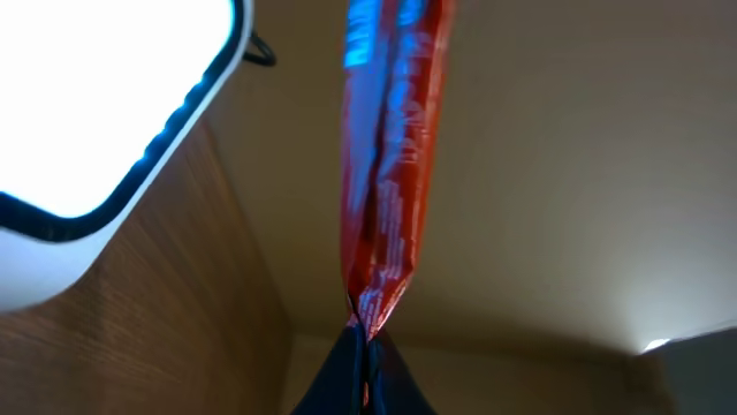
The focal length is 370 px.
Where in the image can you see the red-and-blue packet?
[387, 150]

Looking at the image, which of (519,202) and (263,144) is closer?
(263,144)

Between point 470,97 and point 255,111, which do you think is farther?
point 255,111

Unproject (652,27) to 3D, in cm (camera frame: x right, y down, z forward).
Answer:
(15.2, -9.5, 19.6)

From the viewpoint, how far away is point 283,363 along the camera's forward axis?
2.509 ft

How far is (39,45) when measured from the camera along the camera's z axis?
71 mm

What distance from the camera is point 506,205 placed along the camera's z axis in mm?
347

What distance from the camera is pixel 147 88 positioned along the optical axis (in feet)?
0.314

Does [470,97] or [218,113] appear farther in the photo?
[218,113]

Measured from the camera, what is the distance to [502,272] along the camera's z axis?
46.5cm

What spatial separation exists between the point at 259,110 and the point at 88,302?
0.164 m

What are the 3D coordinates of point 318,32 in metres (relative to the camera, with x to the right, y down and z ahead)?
(-0.028, -0.103, 0.222)

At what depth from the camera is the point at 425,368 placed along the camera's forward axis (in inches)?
29.77

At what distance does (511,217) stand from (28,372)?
358mm

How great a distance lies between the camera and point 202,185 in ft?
1.014

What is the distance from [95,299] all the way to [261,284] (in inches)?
13.57

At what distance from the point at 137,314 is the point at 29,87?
20.4cm

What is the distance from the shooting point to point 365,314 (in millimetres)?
88
